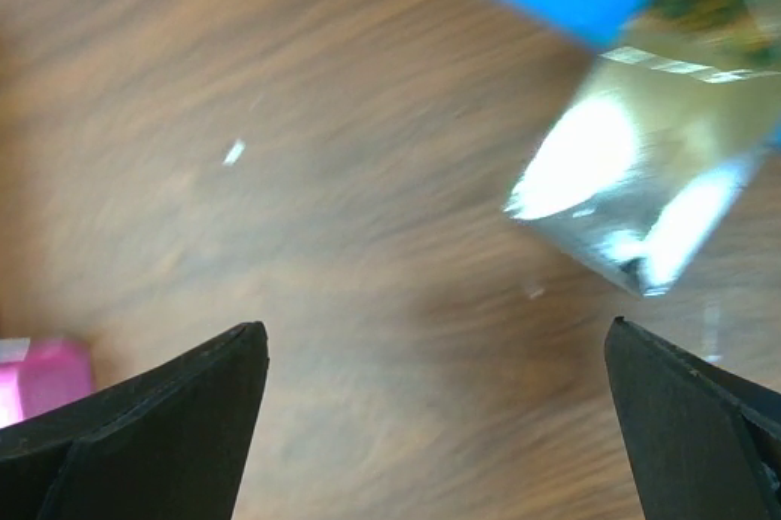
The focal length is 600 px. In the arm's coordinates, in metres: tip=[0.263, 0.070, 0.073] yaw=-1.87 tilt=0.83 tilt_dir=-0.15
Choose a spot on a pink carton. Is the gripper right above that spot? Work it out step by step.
Pink carton: pixel (0, 382)
Spot straight below the gripper: (465, 302)
Error right in the picture ≈ -0.159 m
Error up in the picture ≈ -0.027 m
Picture right, in the arm's axes = (cos(yaw), sin(yaw)) = (cos(-1.87), sin(-1.87)) = (-0.295, -0.956)
Picture up, in the arm's axes = (-sin(yaw), cos(yaw)) = (0.956, -0.295)
Move = error right × picture right + error up × picture up = -0.159 × (-0.295, -0.956) + (-0.027) × (0.956, -0.295) = (0.021, 0.160) m
Target = tip + move = (0.263, 0.070) + (0.021, 0.160) = (0.284, 0.230) m
Length of the move = √(0.021² + 0.160²) = 0.161 m
Lined up (within 0.02 m)? 0.161 ≥ 0.02, so no
